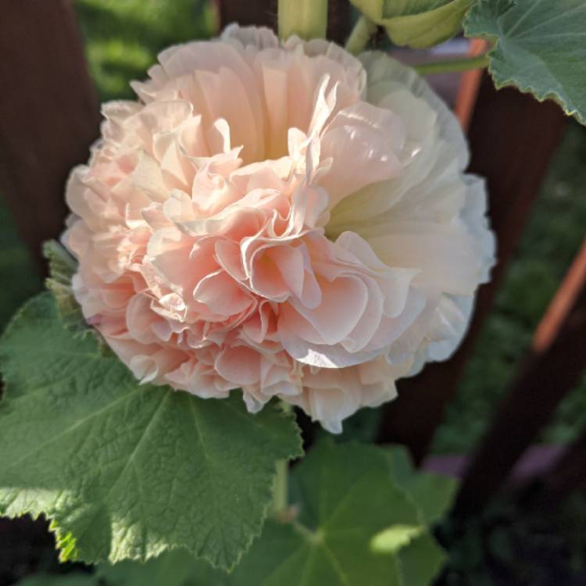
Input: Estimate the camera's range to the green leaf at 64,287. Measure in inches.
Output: 9.1 inches.
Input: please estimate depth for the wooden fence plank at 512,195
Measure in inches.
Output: 13.0 inches.
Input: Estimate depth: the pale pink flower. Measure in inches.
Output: 8.0 inches.
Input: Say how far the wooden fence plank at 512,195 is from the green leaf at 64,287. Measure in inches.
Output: 6.5 inches.
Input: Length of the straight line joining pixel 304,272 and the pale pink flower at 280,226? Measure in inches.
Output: 0.4 inches.
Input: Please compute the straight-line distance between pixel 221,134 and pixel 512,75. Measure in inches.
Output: 2.5 inches.
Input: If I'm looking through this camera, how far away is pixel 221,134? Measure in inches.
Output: 8.2 inches.
